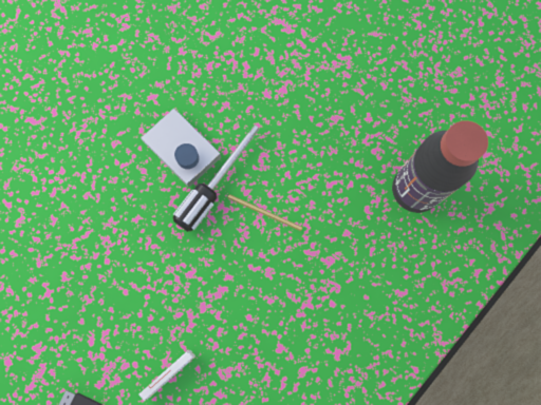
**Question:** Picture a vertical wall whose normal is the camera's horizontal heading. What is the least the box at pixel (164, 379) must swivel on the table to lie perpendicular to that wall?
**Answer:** 47°.

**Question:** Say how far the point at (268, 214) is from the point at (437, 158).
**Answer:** 17.1 cm.

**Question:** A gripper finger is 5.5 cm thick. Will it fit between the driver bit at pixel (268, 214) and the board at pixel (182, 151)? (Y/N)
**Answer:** N.

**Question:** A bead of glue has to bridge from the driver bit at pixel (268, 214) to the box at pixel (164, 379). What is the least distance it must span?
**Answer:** 13.8 cm.

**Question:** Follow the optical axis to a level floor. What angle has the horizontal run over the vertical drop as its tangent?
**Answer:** 13°.

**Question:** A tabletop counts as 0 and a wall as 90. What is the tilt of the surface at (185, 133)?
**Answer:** 0°.

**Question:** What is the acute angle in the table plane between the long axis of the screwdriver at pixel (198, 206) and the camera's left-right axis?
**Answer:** 54°.

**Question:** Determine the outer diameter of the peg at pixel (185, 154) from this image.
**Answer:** 2.1 cm.

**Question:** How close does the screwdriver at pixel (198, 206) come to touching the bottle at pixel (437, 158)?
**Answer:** 13.5 cm.

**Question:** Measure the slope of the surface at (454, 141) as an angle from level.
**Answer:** 0°.

